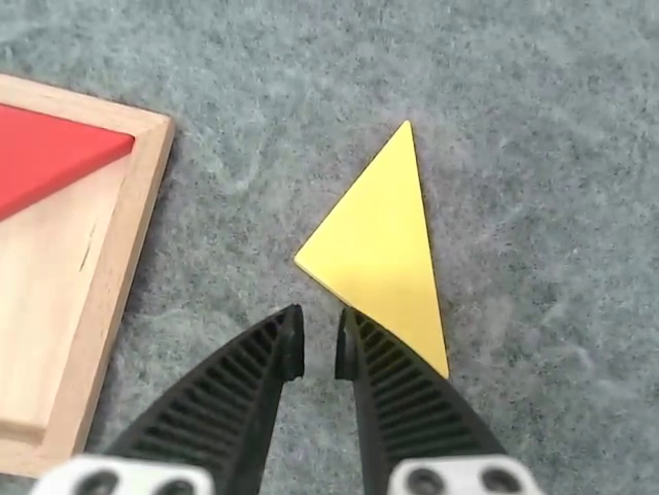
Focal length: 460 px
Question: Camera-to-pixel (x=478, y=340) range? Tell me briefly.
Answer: The camera sees pixel (x=478, y=340) at a depth of 17.4 centimeters.

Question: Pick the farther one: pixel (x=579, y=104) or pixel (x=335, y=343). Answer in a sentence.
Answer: When pixel (x=579, y=104) and pixel (x=335, y=343) are compared by camera distance, the farther is pixel (x=579, y=104).

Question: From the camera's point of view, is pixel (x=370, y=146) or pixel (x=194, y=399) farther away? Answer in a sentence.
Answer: Of the pair pixel (x=194, y=399) and pixel (x=370, y=146), the one farther out is pixel (x=370, y=146).

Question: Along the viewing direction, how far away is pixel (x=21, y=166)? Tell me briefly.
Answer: The camera sees pixel (x=21, y=166) at a depth of 15.6 centimeters.

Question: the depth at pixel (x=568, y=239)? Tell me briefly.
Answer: The image puts pixel (x=568, y=239) at a depth of 18.8 centimeters.

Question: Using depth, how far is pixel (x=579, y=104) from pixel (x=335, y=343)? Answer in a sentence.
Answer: Pixel (x=335, y=343) lies at a distance from pixel (x=579, y=104) of about 14.6 centimeters.

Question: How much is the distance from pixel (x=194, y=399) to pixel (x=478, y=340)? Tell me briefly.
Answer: The Euclidean distance from pixel (x=194, y=399) to pixel (x=478, y=340) measures 11.4 centimeters.

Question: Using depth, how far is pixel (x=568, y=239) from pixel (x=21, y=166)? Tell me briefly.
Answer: As the crow flies, pixel (x=568, y=239) to pixel (x=21, y=166) is 20.3 centimeters.

